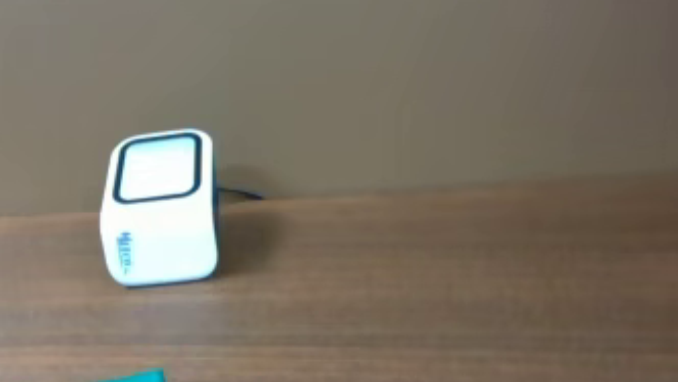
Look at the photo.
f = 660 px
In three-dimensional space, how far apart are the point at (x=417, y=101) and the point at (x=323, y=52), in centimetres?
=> 9.2 centimeters
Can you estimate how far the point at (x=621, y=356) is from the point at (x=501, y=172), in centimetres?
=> 25.0 centimeters
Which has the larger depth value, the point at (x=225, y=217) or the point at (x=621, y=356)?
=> The point at (x=225, y=217)
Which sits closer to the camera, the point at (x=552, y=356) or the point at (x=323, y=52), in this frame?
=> The point at (x=552, y=356)
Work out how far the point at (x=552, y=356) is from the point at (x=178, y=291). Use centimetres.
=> 26.2 centimeters
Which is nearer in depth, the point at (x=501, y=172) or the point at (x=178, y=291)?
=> The point at (x=178, y=291)
